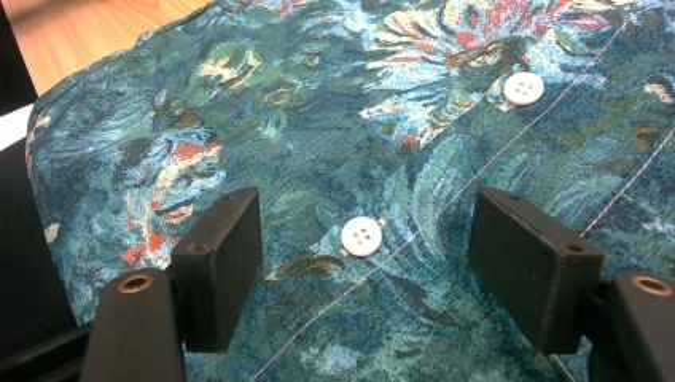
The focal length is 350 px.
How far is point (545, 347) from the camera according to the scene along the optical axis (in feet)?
0.213

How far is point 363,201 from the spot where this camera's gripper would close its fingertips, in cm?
0.6

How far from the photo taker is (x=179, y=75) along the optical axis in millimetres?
180

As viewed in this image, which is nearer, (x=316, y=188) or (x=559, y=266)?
(x=559, y=266)

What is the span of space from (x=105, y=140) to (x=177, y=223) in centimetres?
7.6

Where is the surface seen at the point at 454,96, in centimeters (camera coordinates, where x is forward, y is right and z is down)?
(13.1, 4.5, -3.6)

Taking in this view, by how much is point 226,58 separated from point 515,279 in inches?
6.59

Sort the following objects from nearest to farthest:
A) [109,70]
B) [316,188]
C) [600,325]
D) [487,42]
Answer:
[600,325] → [316,188] → [487,42] → [109,70]

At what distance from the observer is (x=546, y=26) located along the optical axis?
0.132 metres

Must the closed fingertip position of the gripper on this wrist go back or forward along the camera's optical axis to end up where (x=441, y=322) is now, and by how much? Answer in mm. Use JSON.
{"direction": "back", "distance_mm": 21}

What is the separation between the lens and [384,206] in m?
0.113

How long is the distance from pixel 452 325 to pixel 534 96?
0.084m

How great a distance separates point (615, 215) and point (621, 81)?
4.9 centimetres

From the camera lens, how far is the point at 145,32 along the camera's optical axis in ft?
0.726

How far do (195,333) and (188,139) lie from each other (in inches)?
4.08

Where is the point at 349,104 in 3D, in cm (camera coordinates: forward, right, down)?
(14.1, 0.6, -3.6)

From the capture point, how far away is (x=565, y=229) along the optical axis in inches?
2.68

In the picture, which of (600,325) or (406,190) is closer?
(600,325)

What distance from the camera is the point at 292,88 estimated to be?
15.5cm

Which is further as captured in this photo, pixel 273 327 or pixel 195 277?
pixel 273 327

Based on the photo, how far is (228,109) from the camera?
15.6 cm

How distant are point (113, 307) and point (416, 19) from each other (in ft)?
0.571

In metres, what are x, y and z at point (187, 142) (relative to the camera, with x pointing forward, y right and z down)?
(0.149, -0.064, -0.021)

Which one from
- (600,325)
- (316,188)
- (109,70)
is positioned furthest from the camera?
(109,70)

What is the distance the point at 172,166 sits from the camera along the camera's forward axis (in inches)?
5.59

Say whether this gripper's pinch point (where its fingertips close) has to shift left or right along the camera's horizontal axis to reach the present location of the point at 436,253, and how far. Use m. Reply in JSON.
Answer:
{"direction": "right", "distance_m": 0.021}

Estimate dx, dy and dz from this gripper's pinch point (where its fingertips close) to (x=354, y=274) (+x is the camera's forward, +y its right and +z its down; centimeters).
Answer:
(-0.9, -0.4, 1.6)
